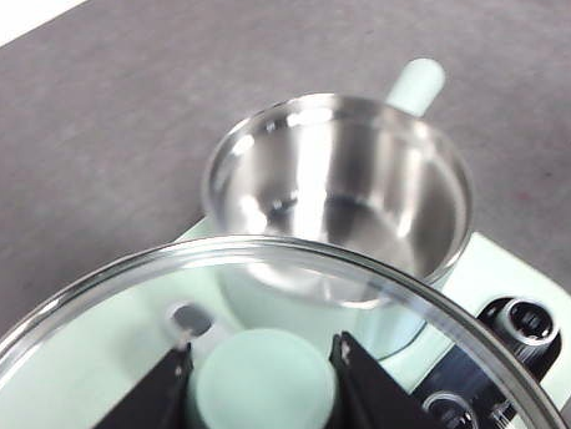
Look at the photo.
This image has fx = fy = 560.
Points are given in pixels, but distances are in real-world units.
distance from point 428,167 to point 148,362 is roughly 25.2 cm
The vector from point 339,180 to point 349,398 has a length of 31.4 cm.
The camera sees point 428,167 at a depth of 37.0 cm.
Point 264,124 appears at a camera distance of 36.8 cm.
Point 339,180 is at a depth of 40.5 cm.
